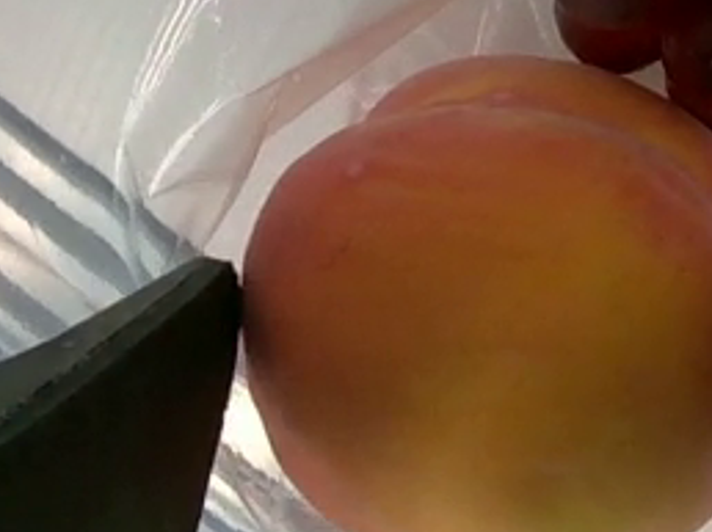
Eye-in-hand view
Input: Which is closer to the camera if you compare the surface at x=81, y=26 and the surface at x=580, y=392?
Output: the surface at x=580, y=392
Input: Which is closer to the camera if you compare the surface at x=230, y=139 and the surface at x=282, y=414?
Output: the surface at x=282, y=414
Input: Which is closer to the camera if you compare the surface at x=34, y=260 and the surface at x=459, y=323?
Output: the surface at x=459, y=323
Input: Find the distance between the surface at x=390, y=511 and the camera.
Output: about 136 millimeters
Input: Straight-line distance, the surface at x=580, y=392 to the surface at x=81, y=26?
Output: about 168 millimeters
